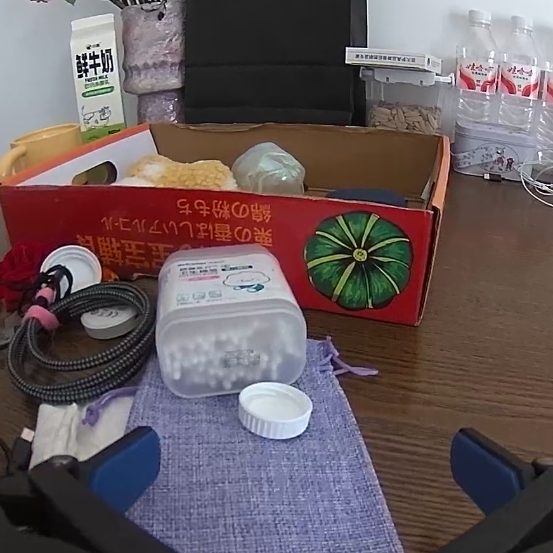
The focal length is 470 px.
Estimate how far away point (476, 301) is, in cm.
29.1
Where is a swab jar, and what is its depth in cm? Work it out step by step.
Position in the image: (231, 328)
Edge pixels: (156, 326), (302, 313)
Apparent size = sqrt((302 - 156)**2 + (326 - 313)**2) = 147 px
Real size ~ 6.0 cm
Depth = focal length * real size / apparent size = 470 * 6.0 / 147 = 19.2 cm
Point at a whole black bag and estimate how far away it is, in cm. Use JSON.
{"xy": [276, 7], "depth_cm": 52.7}
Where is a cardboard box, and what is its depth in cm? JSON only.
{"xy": [347, 256], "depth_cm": 25.0}
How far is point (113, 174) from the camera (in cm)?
42.5
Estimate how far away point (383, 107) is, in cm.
55.9
